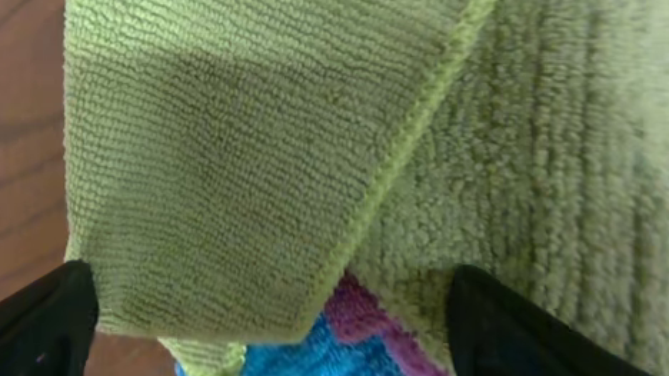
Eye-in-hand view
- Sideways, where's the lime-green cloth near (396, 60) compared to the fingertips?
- 2.4 centimetres right, roughly.
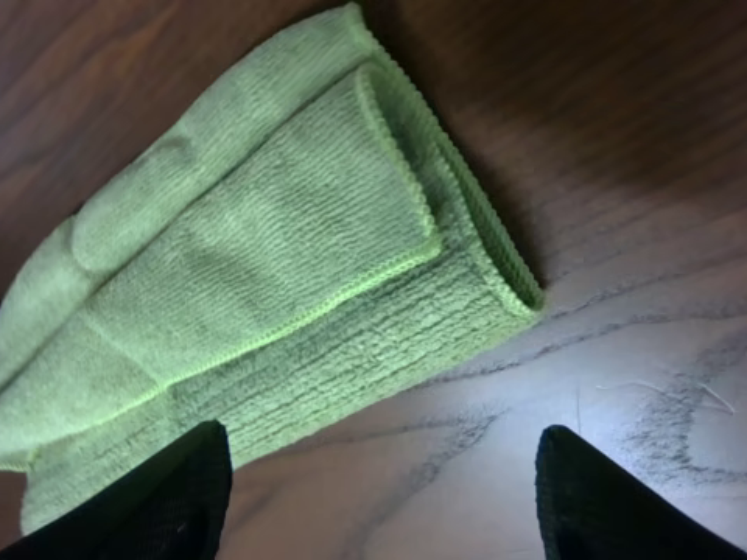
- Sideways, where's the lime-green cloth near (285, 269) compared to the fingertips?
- 3.0 centimetres left, roughly.
